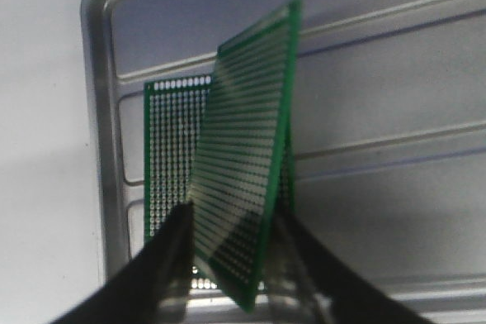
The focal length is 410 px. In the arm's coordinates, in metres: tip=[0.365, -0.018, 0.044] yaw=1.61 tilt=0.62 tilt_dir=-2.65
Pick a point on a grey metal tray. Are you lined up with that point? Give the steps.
Grey metal tray: at (389, 107)
Going straight down, the gripper lands at: (229, 232)
Offset right in the picture ≈ 0.049 m
Offset up in the picture ≈ 0.040 m
Picture right, in the arm's axes = (cos(yaw), sin(yaw)) = (cos(1.61), sin(1.61)) = (-0.039, 0.999)
Picture up, in the arm's axes = (-sin(yaw), cos(yaw)) = (-0.999, -0.039)
Move = offset right × picture right + offset up × picture up = 0.049 × (-0.039, 0.999) + 0.040 × (-0.999, -0.039) = (-0.042, 0.047) m
Goal = tip + move = (0.365, -0.018) + (-0.042, 0.047) = (0.323, 0.029) m
Distance to move = √((-0.042)² + 0.047²) = 0.063 m
Lined up (within 0.02 m)? 0.063 ≥ 0.02, so no
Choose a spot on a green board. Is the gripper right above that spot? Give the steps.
Green board: at (233, 183)
Going straight down, the gripper lands at: (229, 232)
Offset right in the picture ≈ 0.002 m
Offset up in the picture ≈ 0.013 m
Picture right, in the arm's axes = (cos(yaw), sin(yaw)) = (cos(1.61), sin(1.61)) = (-0.039, 0.999)
Picture up, in the arm's axes = (-sin(yaw), cos(yaw)) = (-0.999, -0.039)
Move = offset right × picture right + offset up × picture up = 0.002 × (-0.039, 0.999) + 0.013 × (-0.999, -0.039) = (-0.013, 0.001) m
Goal = tip + move = (0.365, -0.018) + (-0.013, 0.001) = (0.352, -0.017) m
Distance to move = √((-0.013)² + 0.001²) = 0.013 m
Lined up (within 0.02 m)? 0.013 < 0.02, so yes
